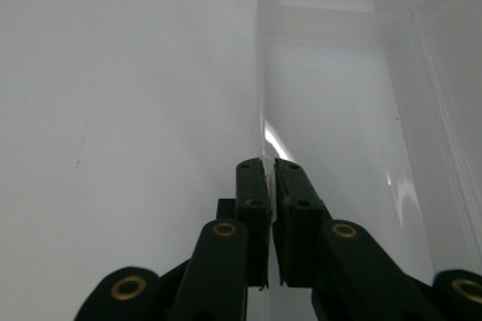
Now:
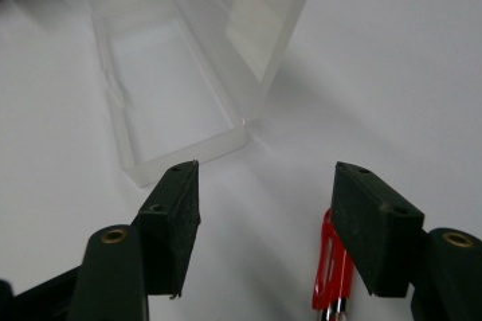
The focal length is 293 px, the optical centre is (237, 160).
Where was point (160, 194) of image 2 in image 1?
on the gripper
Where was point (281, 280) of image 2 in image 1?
out of view
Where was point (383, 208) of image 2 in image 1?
on the gripper
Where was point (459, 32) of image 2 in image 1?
out of view
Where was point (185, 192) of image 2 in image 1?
on the gripper
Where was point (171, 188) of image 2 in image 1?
on the gripper
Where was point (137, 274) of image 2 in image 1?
on the gripper
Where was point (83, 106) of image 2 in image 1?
out of view
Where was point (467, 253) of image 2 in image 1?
on the gripper
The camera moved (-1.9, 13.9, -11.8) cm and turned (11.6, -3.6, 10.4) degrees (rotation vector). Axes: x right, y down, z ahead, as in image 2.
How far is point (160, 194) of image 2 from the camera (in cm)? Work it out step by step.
In image 1: it moves with the camera, so can't triangulate
Depth by eye ≈ 7.8 cm
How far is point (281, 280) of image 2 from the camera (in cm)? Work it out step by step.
In image 1: out of view, so can't triangulate
Depth by eye ≈ 13.3 cm
